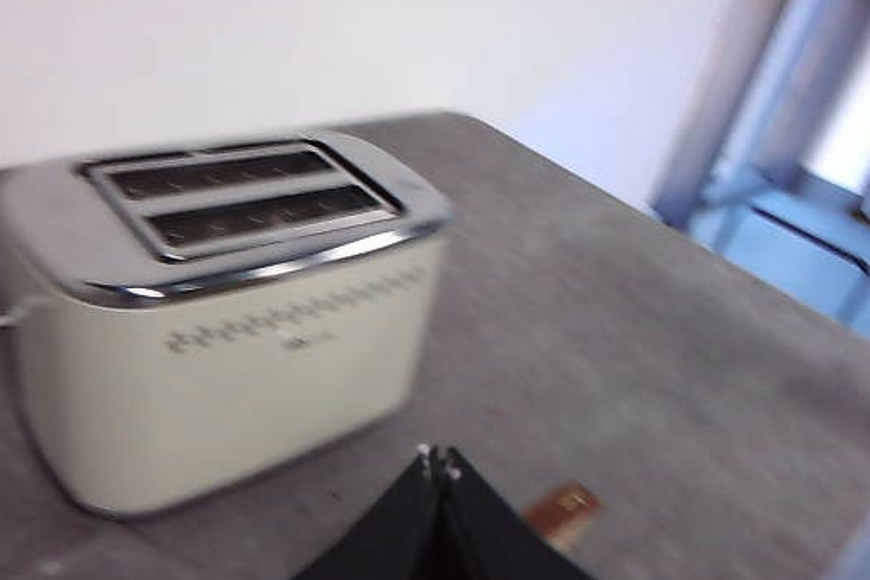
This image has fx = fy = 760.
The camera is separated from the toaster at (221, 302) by 389 mm.
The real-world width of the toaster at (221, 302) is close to 249 mm.
